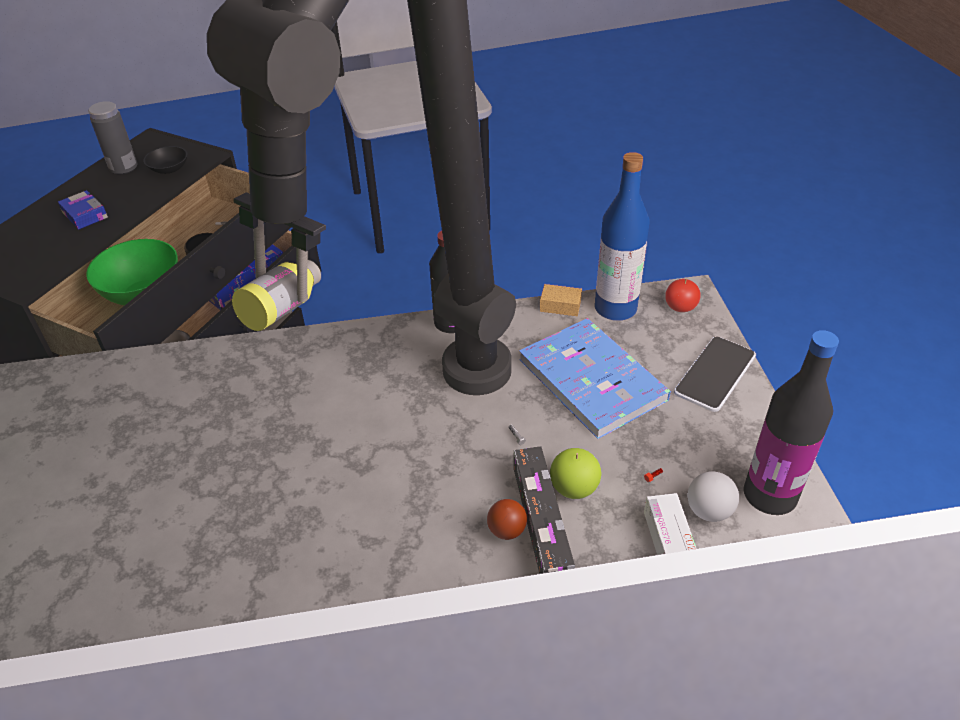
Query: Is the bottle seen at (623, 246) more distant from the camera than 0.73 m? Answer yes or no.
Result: yes
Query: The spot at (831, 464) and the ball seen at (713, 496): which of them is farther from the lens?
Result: the spot at (831, 464)
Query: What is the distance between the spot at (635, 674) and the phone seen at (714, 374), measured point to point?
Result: 0.75 m
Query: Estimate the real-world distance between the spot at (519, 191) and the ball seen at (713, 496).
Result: 2.16 m
